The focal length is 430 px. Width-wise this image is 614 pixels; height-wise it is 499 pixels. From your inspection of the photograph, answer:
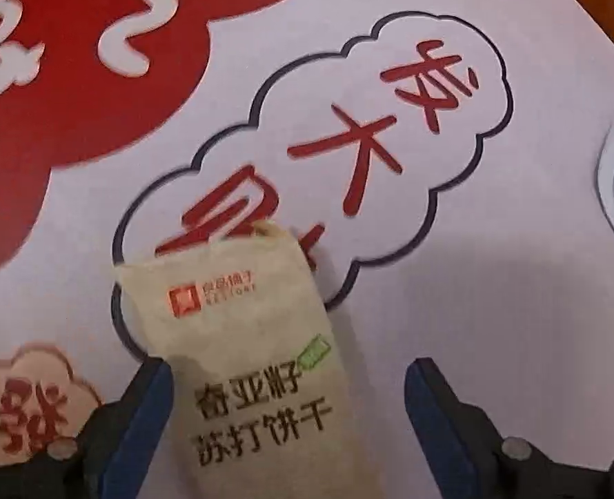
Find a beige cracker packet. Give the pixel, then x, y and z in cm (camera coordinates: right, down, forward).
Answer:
[266,399], at (-1.2, 4.6, 12.2)

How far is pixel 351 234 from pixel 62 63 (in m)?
0.140

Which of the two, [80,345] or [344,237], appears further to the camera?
[344,237]

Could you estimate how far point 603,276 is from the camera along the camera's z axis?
179 mm

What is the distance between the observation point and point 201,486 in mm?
115

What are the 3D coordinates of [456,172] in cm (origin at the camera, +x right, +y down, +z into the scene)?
(6.4, -3.2, 16.9)

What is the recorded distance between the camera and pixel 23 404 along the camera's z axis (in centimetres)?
11.7

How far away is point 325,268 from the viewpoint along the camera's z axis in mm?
149

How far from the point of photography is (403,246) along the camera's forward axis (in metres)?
0.158

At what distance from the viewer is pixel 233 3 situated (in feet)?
0.541

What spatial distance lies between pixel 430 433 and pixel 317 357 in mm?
45

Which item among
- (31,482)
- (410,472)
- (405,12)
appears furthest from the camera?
(405,12)

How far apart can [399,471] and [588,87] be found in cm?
24.2

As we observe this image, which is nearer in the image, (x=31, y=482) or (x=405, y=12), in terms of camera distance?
(x=31, y=482)

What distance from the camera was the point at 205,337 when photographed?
12.3 centimetres

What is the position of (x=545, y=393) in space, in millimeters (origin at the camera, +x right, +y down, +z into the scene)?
(107, 64, 159)

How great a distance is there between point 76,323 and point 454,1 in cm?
24.0

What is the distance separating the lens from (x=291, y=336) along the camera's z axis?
128 millimetres
